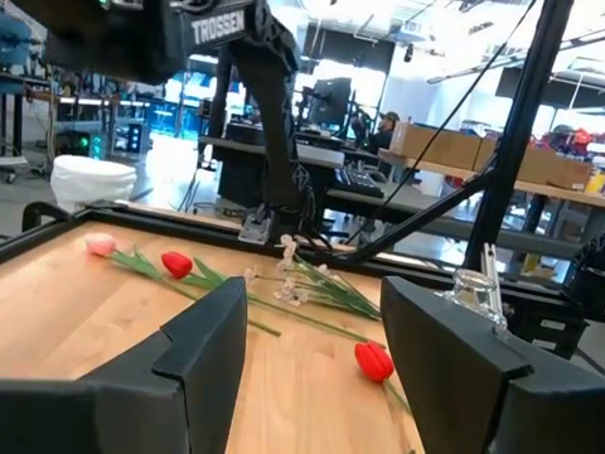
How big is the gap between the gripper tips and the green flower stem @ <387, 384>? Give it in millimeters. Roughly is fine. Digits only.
379
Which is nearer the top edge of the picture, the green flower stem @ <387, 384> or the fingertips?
the fingertips
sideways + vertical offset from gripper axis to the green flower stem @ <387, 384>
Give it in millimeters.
109 to the right; 251 down
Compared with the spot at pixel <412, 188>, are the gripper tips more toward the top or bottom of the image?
bottom
